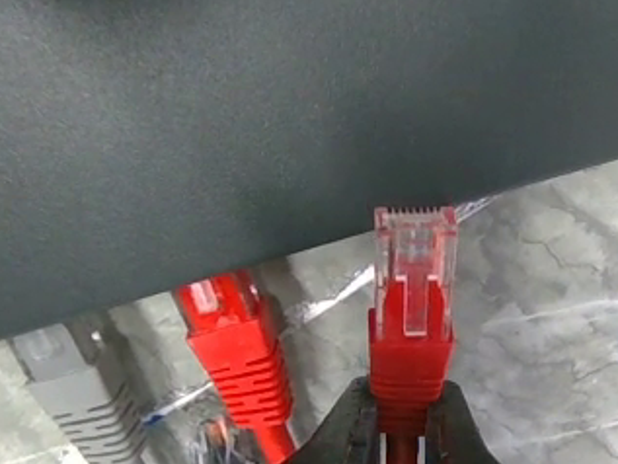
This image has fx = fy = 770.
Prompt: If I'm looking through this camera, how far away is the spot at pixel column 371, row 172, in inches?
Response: The spot at pixel column 371, row 172 sits about 4 in away.

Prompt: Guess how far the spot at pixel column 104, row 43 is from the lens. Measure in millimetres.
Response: It's 109 mm away.

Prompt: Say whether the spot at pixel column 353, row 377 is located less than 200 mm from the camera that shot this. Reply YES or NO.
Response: YES

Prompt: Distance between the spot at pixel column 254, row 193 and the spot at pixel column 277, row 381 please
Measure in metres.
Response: Just about 0.04 m.

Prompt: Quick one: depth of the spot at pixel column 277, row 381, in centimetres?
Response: The camera is 14 cm from the spot at pixel column 277, row 381.

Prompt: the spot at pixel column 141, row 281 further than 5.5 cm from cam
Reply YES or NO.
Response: YES

